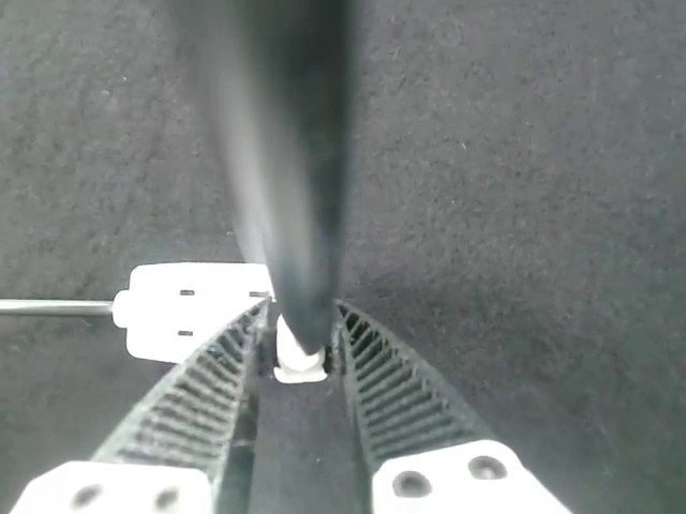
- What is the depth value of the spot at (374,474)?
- Close to 7.7 cm.
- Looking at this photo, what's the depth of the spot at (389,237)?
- About 15.5 cm.
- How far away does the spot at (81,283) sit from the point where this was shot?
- Looks like 16.0 cm.
